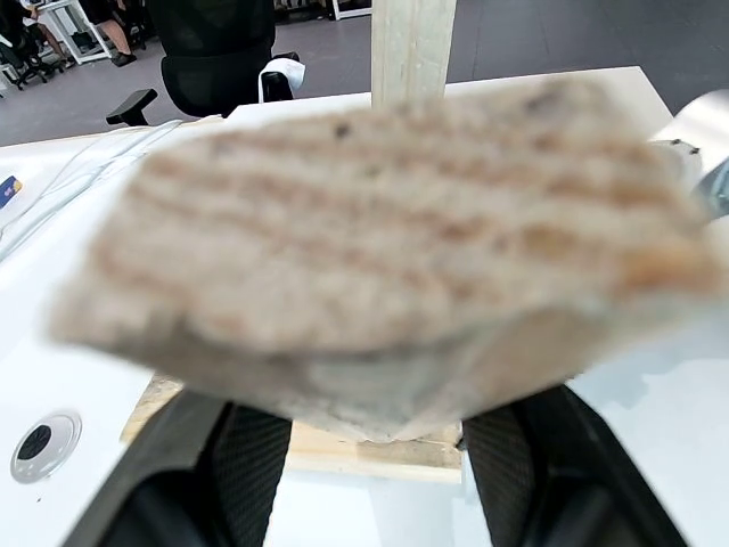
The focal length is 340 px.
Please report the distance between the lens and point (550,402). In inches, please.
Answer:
About 2.4 in from the camera.
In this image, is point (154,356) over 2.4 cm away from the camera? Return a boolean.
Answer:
True
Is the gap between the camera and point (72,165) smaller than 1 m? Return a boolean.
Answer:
True
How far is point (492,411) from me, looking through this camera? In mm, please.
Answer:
Roughly 69 mm from the viewpoint.
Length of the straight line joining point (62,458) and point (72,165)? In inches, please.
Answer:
I get 17.5 in.
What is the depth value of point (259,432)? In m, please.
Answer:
The camera is 0.069 m from point (259,432).
